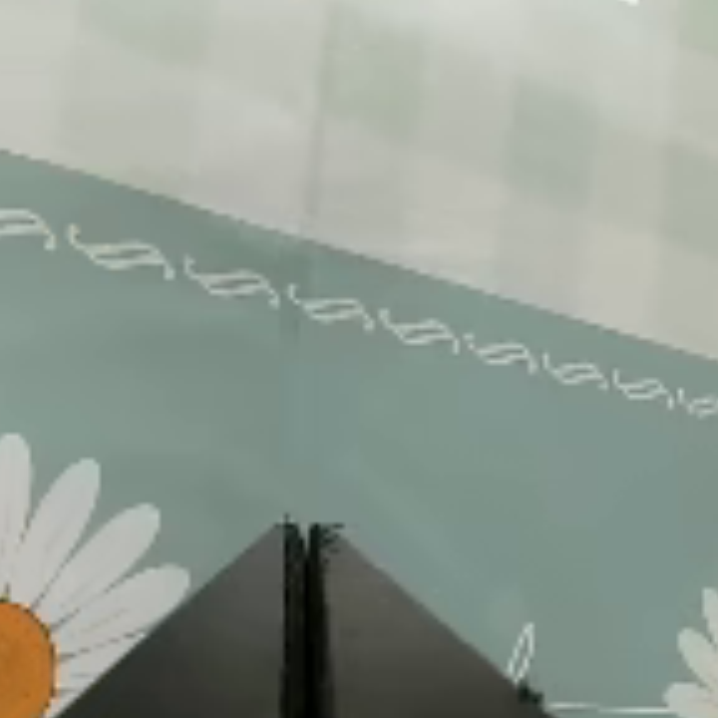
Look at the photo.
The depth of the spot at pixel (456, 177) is 0.394 m.
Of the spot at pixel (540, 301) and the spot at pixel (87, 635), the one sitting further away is the spot at pixel (540, 301).
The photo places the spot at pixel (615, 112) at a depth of 0.441 m.
